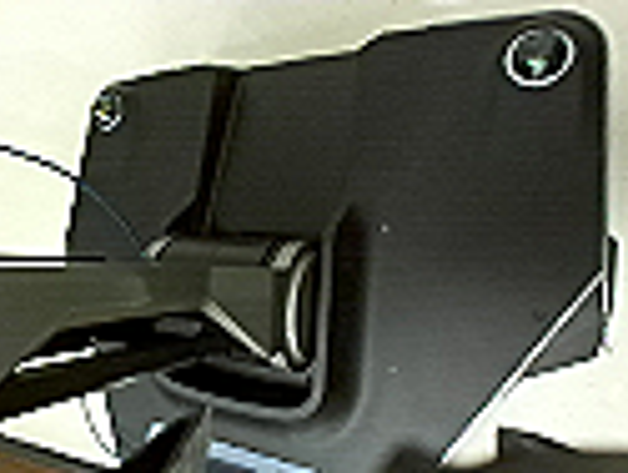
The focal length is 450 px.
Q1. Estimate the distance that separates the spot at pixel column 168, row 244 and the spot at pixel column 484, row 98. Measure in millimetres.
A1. 338 millimetres

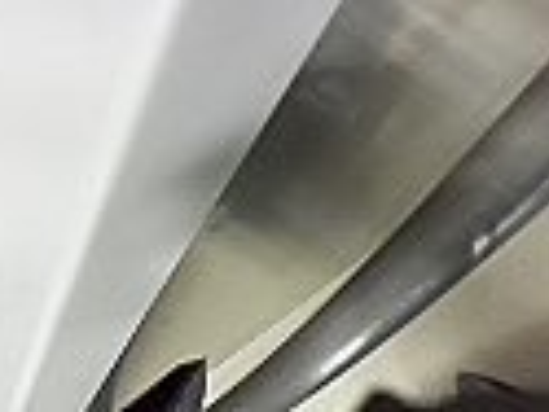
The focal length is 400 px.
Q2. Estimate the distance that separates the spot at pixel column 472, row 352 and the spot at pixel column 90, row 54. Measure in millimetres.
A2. 948 millimetres

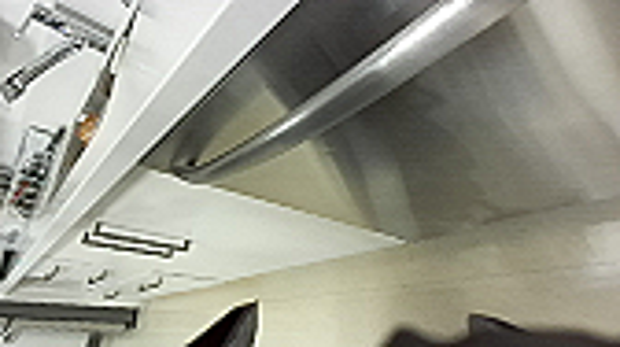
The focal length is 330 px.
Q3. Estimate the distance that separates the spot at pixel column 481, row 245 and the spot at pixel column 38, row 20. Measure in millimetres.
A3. 1331 millimetres

